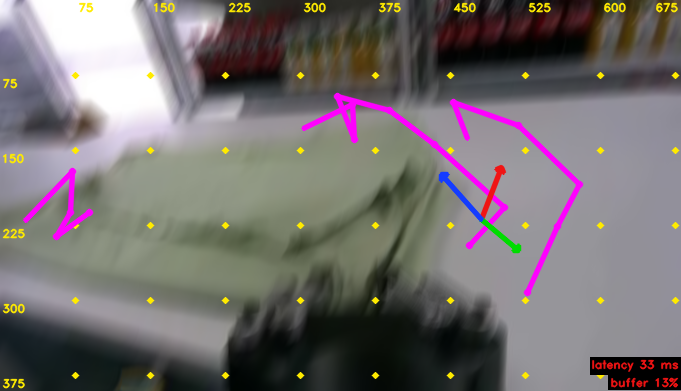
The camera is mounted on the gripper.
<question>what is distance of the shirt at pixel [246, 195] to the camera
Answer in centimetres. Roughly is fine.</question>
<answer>Roughly 43 cm from the viewpoint.</answer>
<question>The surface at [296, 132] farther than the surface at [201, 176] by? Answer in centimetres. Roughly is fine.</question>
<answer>The surface at [296, 132] is farther by 12 cm.</answer>
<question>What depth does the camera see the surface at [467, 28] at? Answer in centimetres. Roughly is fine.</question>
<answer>I'd estimate 106 cm.</answer>
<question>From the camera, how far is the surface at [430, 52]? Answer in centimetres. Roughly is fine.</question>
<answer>112 cm or so.</answer>
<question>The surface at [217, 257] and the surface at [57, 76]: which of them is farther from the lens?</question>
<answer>The surface at [57, 76] is more distant.</answer>
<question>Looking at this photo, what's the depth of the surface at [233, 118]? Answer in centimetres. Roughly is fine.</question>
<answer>The depth is 78 cm.</answer>
